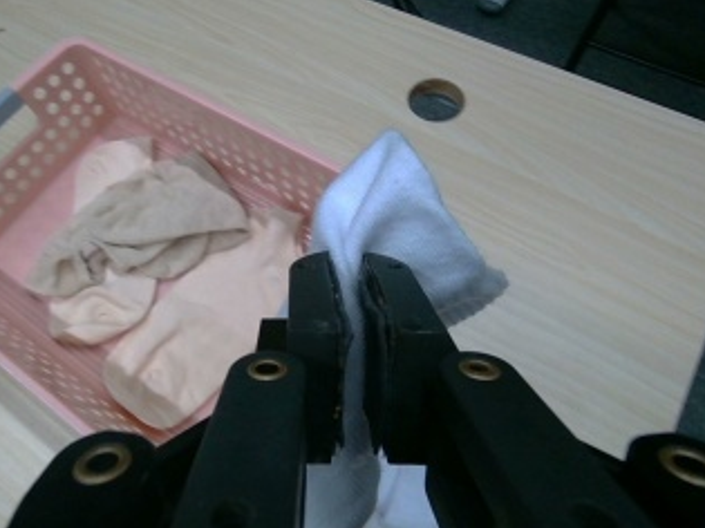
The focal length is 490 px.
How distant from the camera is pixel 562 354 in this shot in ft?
1.131

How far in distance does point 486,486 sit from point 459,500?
0.013 meters

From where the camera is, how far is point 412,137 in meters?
0.417

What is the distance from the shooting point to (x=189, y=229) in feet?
1.137

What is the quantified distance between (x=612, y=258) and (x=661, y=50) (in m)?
1.212

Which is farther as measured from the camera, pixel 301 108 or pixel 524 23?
pixel 524 23

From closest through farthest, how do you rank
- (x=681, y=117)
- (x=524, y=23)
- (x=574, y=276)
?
(x=574, y=276) → (x=681, y=117) → (x=524, y=23)

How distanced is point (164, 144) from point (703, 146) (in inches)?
17.39

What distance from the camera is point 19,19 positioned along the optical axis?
480 millimetres

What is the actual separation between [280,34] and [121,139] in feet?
0.610

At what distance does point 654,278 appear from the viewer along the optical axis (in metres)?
0.369

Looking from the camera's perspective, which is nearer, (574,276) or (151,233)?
(151,233)

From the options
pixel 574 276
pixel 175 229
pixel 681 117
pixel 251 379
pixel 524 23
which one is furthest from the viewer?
pixel 524 23

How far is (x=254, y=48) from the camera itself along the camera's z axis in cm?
46.0

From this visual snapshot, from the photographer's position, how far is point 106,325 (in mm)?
331

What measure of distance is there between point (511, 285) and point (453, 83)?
19.3cm

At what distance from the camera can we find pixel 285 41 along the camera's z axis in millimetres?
463

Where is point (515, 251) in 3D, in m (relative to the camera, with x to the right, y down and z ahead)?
(0.120, -0.009, 0.376)

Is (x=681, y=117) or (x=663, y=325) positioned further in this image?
(x=681, y=117)

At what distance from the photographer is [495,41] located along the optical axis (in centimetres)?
131.8

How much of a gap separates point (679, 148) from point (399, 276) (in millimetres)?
415

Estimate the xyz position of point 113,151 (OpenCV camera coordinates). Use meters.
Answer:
(-0.205, -0.097, 0.397)

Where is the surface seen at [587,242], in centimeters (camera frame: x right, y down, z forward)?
(17.3, -1.6, 38.0)
